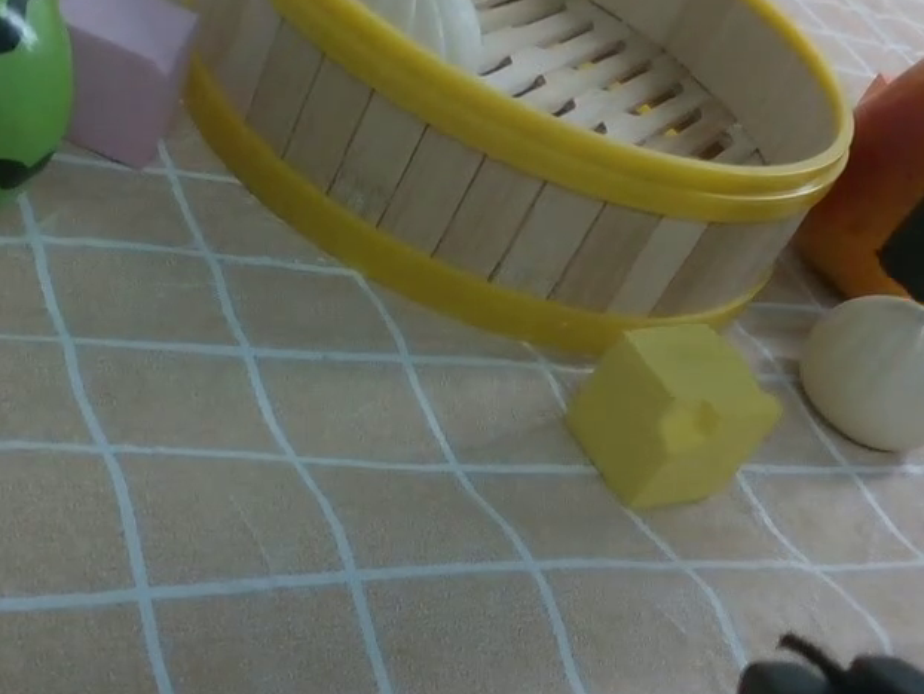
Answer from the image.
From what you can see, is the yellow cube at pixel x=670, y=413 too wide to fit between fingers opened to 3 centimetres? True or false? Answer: True.
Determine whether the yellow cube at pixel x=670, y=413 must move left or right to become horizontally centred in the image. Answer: left
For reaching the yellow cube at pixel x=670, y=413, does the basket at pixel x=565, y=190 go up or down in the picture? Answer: down
